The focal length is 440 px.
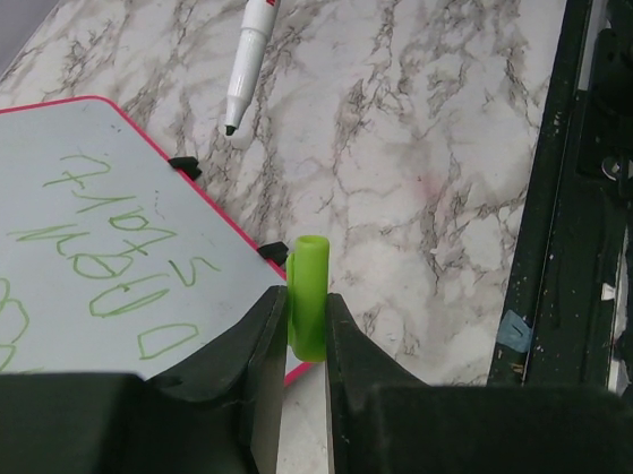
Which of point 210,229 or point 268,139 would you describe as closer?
point 210,229

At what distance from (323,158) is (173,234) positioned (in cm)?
18.2

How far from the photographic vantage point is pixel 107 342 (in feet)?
1.06

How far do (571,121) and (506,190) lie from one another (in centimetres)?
11.4

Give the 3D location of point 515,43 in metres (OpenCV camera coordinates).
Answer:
(0.237, -0.230, 0.527)

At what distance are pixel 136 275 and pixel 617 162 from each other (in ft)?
1.53

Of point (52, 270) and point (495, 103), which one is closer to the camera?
point (52, 270)

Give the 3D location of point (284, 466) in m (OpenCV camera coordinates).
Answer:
(-0.027, 0.193, 0.366)

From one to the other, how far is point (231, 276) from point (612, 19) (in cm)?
40.5

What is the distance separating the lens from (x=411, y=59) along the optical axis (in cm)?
53.9

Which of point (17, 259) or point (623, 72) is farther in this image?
point (623, 72)

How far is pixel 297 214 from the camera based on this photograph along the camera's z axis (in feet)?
1.54

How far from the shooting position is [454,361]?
0.38 m

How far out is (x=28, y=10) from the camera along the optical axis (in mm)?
657

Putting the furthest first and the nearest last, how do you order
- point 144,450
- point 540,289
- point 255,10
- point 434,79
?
1. point 434,79
2. point 540,289
3. point 255,10
4. point 144,450

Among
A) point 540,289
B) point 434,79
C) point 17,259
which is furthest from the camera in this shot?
point 434,79

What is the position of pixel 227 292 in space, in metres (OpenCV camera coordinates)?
(-0.077, 0.048, 0.382)

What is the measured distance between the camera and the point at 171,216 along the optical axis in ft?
1.41

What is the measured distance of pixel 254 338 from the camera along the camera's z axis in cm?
9.8

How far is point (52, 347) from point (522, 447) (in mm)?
351

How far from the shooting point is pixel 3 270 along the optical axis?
0.34 metres

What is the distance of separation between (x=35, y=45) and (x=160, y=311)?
53.3cm

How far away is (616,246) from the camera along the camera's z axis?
40.6 centimetres
